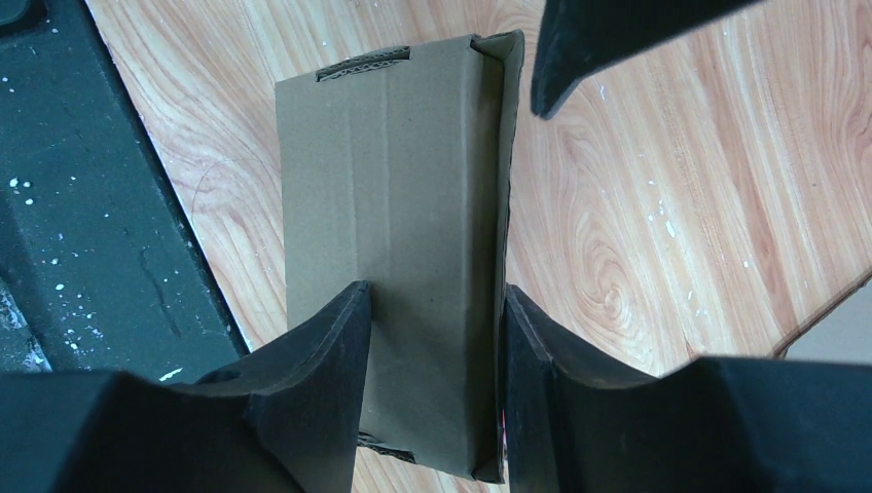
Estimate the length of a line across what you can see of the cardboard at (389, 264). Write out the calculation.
Actual size ≈ 13.3 cm
Edge pixels: (380, 451), (400, 47)
Size in pixels = √((400 - 380)² + (451 - 47)²) = 404 px
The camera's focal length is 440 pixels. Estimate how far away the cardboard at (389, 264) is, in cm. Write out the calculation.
Distance from the camera = focal length × actual size / size in pixels = 440 × 13.3 / 404 = 14.5 cm
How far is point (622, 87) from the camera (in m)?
0.220
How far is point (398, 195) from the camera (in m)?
0.138
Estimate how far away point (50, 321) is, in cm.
16.4
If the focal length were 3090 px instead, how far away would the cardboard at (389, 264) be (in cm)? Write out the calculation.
Distance from the camera = focal length × actual size / size in pixels = 3090 × 13.3 / 404 = 101.7 cm
